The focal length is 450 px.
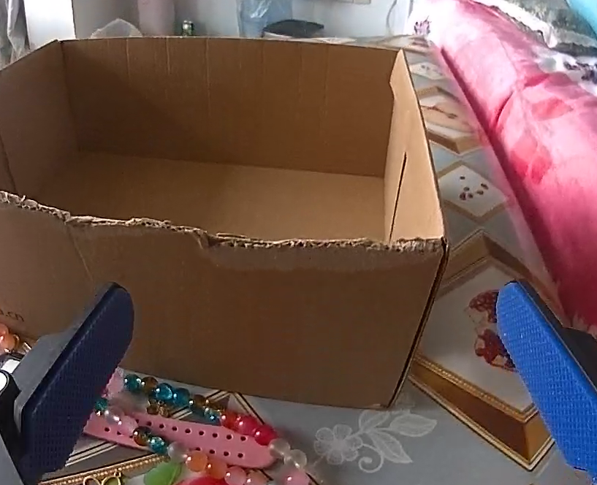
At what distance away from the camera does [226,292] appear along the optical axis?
164 mm

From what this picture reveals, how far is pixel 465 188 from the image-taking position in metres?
0.351

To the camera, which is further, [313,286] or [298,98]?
[298,98]

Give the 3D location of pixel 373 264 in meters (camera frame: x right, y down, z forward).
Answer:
(0.024, 0.007, 0.144)

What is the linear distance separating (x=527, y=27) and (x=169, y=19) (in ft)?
5.875

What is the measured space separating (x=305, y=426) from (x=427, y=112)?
0.370 meters

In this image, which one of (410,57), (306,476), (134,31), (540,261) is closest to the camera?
(306,476)

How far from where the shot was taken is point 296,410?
214 millimetres

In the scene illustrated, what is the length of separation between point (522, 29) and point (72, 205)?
73.7cm

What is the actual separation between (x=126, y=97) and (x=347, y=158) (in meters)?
0.204

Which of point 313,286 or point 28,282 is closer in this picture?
point 313,286

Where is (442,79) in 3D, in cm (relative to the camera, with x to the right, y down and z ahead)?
(19.2, -21.2, 54.4)

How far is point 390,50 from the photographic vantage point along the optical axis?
31.0 centimetres

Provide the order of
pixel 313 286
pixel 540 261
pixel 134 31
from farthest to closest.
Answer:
pixel 134 31 > pixel 540 261 > pixel 313 286

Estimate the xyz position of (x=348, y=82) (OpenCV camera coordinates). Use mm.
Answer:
(39, -124, 333)

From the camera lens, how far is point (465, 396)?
215 mm

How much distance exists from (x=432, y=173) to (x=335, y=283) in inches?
2.28

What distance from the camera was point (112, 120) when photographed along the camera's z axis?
37.8 cm

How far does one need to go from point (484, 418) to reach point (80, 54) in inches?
16.07

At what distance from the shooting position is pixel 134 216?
322 mm

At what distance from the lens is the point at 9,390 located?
0.069 m

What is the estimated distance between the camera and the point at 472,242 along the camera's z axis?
11.89 inches

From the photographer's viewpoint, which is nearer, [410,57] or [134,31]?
[410,57]
